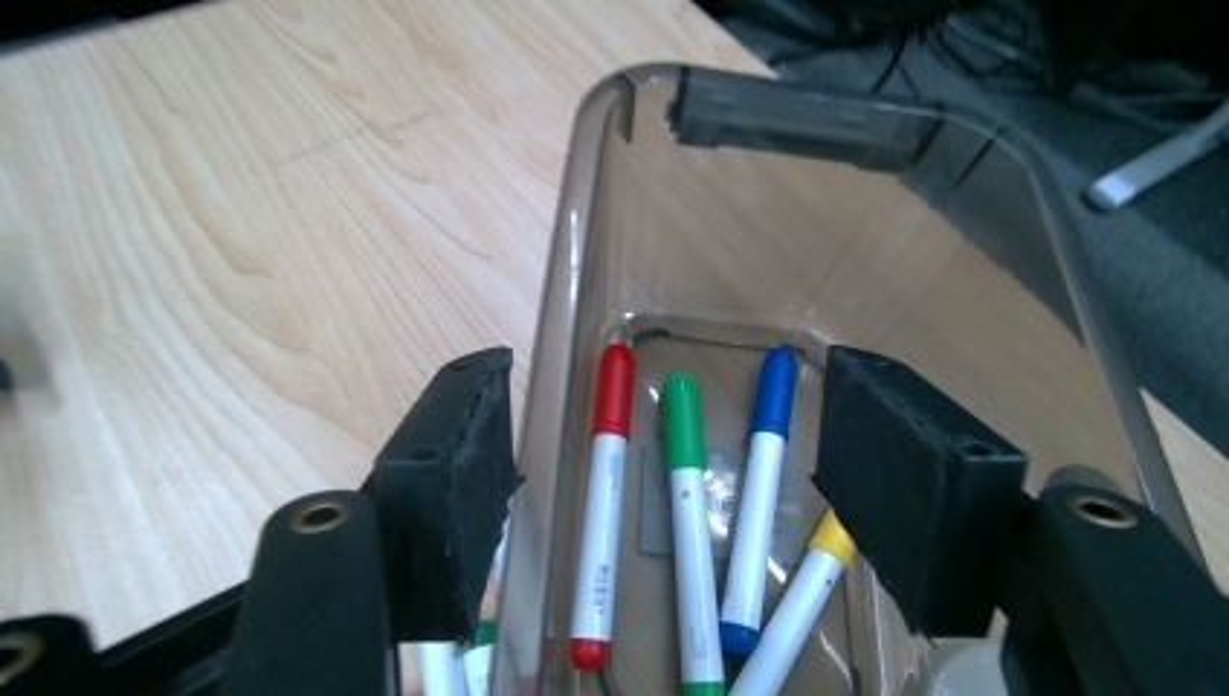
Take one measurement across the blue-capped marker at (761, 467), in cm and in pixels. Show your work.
Real size ≈ 13.6 cm
Edge pixels: (735, 654), (779, 350)
Size in the image = sqrt((779 - 735)^2 + (654 - 350)^2) = 307 px
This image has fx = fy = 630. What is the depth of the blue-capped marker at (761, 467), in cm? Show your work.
Distance = focal length * real size / size in the image = 630 * 13.6 / 307 = 27.9 cm
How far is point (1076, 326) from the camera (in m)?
0.184
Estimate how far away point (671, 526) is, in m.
0.268
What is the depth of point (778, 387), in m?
0.292
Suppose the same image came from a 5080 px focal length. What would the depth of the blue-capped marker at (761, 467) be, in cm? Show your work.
Distance = focal length * real size / size in the image = 5080 * 13.6 / 307 = 225.0 cm
